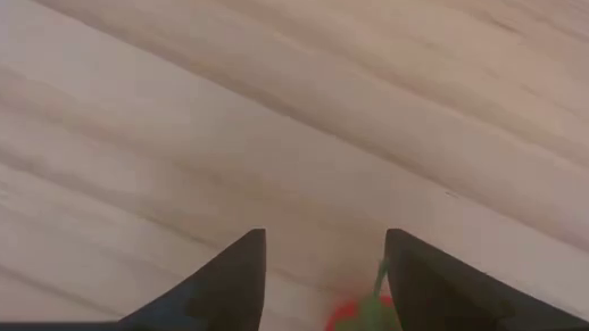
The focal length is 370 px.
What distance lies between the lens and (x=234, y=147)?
0.136m

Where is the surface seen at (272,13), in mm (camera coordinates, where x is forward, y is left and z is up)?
(133, 8, 54)

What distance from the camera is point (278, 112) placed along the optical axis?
135 millimetres

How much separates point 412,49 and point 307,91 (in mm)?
42

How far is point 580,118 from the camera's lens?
0.142m

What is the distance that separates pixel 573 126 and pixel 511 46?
0.041 meters

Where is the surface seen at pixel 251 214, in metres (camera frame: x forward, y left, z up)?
(0.138, 0.016, -0.018)

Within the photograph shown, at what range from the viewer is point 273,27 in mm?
133

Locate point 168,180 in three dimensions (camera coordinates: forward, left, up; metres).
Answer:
(0.135, 0.046, -0.005)

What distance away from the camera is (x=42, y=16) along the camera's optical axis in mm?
129

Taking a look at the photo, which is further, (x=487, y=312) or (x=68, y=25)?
(x=68, y=25)

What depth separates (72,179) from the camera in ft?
0.438

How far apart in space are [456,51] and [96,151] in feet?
0.450

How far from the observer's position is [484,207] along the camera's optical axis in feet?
0.468

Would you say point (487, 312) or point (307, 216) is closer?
point (487, 312)

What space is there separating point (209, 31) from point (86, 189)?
73 mm

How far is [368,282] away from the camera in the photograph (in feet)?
0.467

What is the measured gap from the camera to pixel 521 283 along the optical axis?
0.146m

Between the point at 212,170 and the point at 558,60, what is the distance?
13.7cm

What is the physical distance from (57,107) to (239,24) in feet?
0.234
